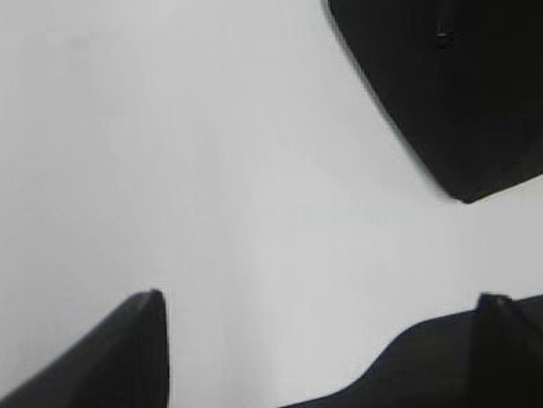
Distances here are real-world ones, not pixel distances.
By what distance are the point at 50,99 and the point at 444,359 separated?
0.815 ft

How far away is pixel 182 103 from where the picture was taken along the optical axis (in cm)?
36.8

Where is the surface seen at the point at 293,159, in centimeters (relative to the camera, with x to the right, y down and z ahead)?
(1.2, -2.5, 36.3)

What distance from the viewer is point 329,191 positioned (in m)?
0.359

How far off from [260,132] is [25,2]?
15.3 cm

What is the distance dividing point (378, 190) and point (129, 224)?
13.3 cm

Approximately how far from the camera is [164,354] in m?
0.118

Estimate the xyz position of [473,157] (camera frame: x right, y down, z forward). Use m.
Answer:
(0.104, -0.024, 0.336)

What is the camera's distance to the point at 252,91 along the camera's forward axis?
373mm

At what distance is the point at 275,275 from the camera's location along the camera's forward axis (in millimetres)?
343

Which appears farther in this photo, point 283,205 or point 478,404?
point 283,205

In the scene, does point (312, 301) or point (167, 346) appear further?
point (312, 301)

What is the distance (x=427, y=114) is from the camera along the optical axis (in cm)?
35.3

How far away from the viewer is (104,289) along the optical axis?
1.096 feet

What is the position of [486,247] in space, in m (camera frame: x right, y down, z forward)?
(0.117, 0.024, 0.357)

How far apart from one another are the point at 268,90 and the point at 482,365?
282 mm

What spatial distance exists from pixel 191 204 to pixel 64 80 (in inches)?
3.89

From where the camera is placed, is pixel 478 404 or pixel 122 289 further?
pixel 122 289

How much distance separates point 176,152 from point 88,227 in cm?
5.9

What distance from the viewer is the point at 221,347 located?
331 millimetres

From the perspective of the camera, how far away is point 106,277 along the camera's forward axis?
33.6 centimetres
